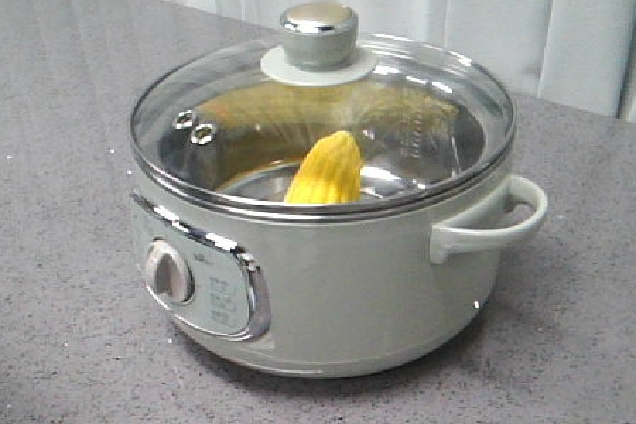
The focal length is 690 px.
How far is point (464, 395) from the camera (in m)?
0.437
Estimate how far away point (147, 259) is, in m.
0.411
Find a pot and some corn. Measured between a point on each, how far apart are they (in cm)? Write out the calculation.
Pot: at (351, 287), depth: about 37.5 cm
Corn: at (327, 178), depth: about 46.8 cm
Difference across the image: about 7.7 cm
Depth difference = 46.8 - 37.5 = 9.3 cm
Straight-line distance = sqrt(difference across the image^2 + depth difference^2) = sqrt(7.7^2 + 9.3^2) = 12.1 cm
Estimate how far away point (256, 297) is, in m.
0.380
